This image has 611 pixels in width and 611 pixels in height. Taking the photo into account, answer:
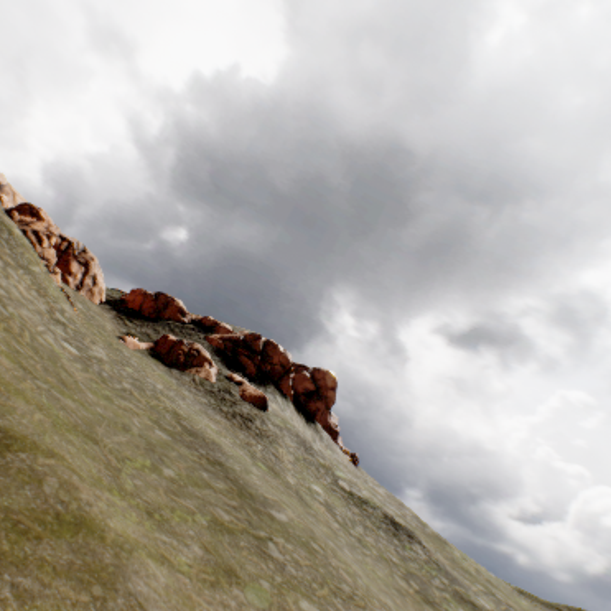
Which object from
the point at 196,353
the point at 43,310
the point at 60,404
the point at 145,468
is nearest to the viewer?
the point at 60,404

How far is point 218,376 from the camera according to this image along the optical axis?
4837 centimetres

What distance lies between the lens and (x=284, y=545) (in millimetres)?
21858

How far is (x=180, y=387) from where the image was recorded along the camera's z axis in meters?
41.7

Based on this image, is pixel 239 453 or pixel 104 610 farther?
pixel 239 453

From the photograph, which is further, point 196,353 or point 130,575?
point 196,353

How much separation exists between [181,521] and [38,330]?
14.3 m

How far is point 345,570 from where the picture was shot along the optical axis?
23677mm

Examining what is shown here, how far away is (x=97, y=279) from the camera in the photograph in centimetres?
5428

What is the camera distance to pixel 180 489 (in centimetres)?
2082

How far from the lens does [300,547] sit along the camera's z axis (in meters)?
22.9

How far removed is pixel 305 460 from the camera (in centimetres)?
4346

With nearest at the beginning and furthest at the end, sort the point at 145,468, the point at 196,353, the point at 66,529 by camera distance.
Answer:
the point at 66,529
the point at 145,468
the point at 196,353

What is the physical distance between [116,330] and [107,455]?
31068 mm

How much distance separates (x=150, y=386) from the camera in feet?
115

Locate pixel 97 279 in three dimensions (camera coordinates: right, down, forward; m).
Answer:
(-22.32, -2.68, 54.28)

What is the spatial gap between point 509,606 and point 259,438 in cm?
2547

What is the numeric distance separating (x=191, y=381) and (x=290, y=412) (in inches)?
572

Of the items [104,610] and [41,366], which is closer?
[104,610]

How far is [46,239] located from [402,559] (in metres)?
38.0

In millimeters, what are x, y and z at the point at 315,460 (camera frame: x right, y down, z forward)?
(597, 13402, 45197)

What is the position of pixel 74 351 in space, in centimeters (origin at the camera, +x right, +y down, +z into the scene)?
(-1352, 275, 2941)

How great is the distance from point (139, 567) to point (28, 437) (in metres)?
5.17
